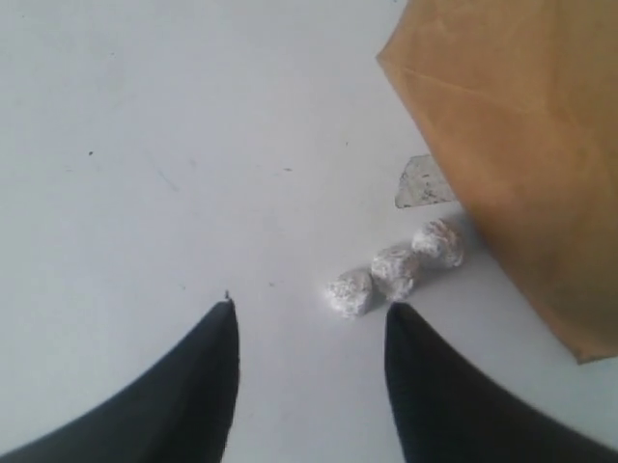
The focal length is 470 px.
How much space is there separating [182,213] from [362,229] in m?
0.07

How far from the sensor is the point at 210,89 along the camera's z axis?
18.8cm

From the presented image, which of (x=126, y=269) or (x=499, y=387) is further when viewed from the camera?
(x=126, y=269)

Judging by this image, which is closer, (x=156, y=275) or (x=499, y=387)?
(x=499, y=387)

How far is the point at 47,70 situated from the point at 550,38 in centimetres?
17.8

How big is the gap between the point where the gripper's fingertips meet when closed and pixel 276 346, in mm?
51

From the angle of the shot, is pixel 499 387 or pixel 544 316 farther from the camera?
pixel 544 316

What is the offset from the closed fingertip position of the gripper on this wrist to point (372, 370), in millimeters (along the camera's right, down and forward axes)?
(21, 25, 48)

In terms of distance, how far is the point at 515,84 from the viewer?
0.503 ft

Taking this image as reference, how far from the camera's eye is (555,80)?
0.454ft

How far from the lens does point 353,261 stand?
0.17m

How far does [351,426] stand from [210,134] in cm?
11.7

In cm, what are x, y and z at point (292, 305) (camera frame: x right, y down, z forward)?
(-0.6, 3.4, 17.0)

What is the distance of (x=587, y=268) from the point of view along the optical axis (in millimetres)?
131

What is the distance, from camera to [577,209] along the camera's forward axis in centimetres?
13.2

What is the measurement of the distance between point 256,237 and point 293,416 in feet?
0.20

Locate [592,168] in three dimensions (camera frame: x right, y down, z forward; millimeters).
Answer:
(76, -11, 128)

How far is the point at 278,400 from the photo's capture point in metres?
0.16

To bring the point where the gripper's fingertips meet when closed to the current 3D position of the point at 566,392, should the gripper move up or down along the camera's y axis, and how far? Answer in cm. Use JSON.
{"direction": "down", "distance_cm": 3.3}

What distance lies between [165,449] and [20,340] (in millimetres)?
126

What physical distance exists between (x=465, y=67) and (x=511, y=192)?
0.159ft

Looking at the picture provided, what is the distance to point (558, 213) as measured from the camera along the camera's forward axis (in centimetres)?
13.7

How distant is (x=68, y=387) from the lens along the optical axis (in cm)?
15.8

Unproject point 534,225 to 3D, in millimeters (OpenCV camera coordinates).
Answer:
(68, 5, 144)

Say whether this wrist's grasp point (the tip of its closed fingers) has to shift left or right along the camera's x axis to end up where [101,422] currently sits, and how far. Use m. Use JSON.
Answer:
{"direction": "left", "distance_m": 0.031}
